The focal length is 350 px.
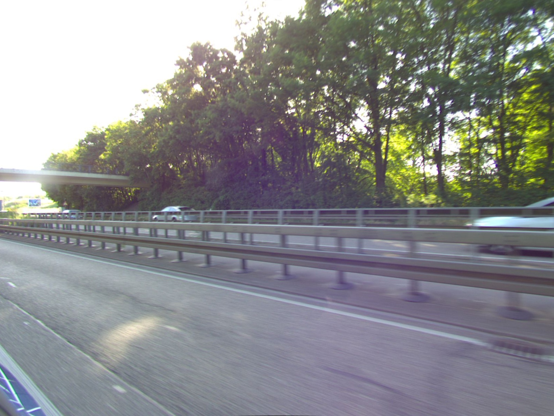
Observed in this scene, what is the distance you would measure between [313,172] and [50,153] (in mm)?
64704

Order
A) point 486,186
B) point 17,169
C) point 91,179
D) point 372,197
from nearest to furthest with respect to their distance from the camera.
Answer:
1. point 486,186
2. point 372,197
3. point 17,169
4. point 91,179

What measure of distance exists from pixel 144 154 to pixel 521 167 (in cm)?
3444

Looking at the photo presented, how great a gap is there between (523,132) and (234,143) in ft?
68.7

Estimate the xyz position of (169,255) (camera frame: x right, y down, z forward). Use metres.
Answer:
(-3.38, 1.46, 10.89)

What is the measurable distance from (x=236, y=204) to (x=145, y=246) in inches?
919

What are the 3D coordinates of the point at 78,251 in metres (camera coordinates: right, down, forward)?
(-7.69, 1.62, 13.46)

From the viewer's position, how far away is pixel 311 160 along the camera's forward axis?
36211 mm

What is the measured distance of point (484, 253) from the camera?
840cm

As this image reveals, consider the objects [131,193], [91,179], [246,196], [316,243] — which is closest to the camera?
[316,243]

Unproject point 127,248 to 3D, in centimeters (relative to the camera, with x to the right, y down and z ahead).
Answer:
(-561, 145, 1299)

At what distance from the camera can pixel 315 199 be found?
91.6ft

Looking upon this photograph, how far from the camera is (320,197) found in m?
28.0

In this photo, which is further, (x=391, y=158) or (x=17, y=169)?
(x=17, y=169)

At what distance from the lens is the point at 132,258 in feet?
36.0

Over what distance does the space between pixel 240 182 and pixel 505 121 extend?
882 inches

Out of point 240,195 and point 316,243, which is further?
point 240,195

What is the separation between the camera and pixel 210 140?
105 ft

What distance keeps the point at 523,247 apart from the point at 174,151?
34540 mm

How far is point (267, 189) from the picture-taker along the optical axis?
36830 mm

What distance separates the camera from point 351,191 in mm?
27081

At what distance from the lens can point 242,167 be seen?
3284cm

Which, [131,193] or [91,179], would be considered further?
[131,193]
